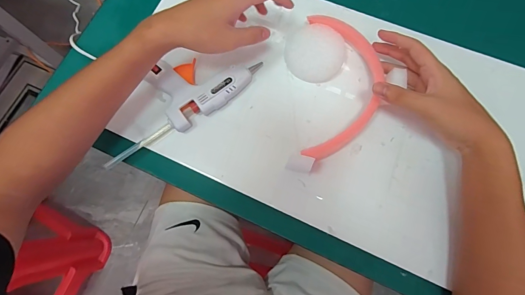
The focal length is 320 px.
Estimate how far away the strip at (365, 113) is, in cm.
41.2
